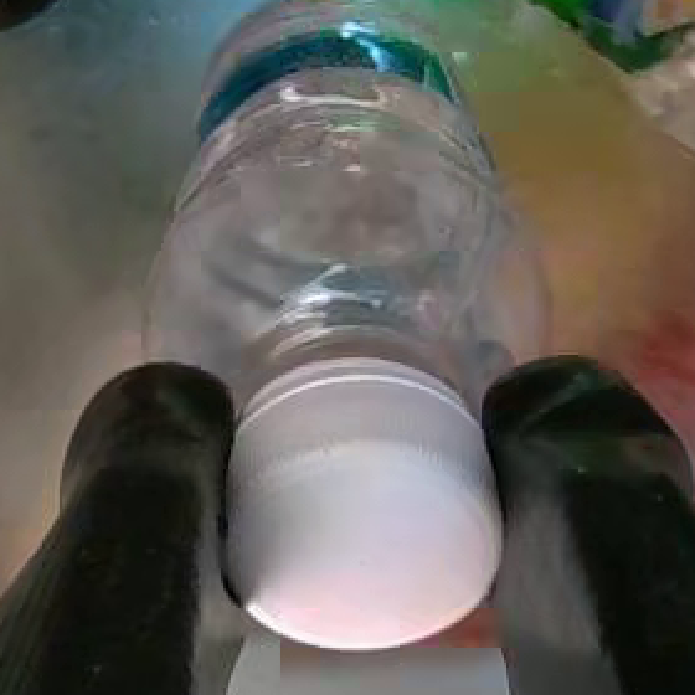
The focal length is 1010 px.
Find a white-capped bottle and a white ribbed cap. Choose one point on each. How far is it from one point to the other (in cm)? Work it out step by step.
White-capped bottle: at (348, 271), depth: about 12.5 cm
White ribbed cap: at (366, 517), depth: about 8.7 cm
Offset across the image: about 2.5 cm
Depth offset = 12.5 - 8.7 = 3.8 cm
Total distance = sqrt(offset across the image^2 + depth offset^2) = sqrt(2.5^2 + 3.8^2) = 4.5 cm
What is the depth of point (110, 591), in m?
0.064
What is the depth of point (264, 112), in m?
0.157
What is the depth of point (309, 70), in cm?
16.9
